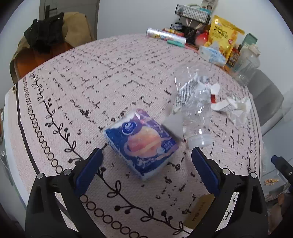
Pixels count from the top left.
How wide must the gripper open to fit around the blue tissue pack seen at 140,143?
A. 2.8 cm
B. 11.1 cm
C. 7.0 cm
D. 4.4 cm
C

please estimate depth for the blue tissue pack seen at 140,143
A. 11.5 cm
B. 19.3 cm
A

